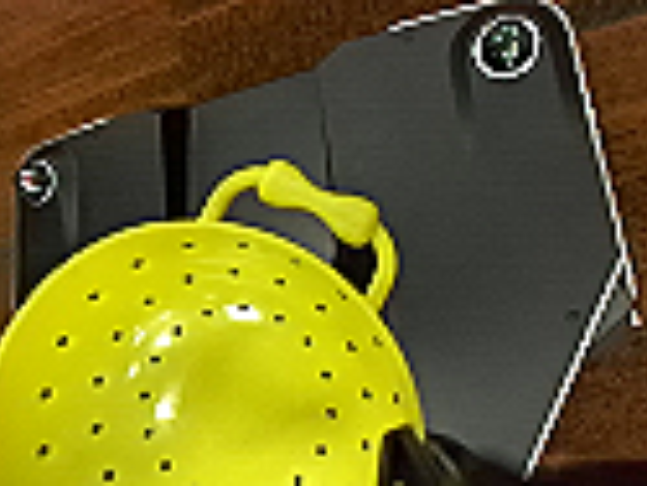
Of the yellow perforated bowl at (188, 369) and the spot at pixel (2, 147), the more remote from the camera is the spot at pixel (2, 147).
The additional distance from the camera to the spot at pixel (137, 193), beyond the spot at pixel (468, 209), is 0.156 m.
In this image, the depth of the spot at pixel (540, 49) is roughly 0.383 m.
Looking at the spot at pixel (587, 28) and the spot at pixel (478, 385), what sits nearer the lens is the spot at pixel (478, 385).
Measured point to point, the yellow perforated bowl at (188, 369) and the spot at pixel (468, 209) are 0.299 m apart.
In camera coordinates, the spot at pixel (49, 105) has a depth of 0.948 m.
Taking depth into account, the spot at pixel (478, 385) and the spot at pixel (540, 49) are 0.284 m apart.
